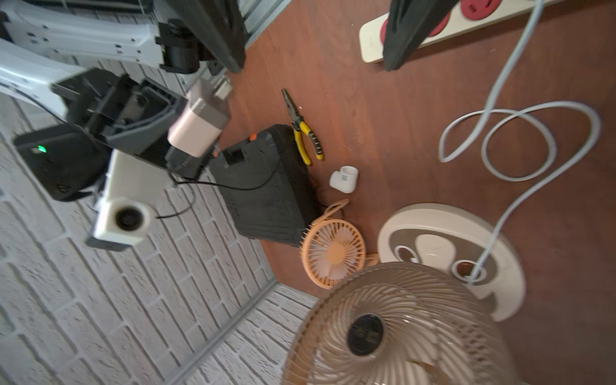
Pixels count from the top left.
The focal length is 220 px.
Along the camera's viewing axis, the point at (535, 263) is 287 mm out.
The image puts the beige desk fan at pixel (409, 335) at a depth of 212 mm.
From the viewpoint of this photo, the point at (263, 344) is 665 mm away.
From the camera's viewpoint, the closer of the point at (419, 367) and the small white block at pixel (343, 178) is the point at (419, 367).
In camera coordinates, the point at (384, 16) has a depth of 270 mm.
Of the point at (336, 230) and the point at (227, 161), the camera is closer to the point at (336, 230).
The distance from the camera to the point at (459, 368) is 175 mm.
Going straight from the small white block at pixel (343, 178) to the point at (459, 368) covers 284 mm.
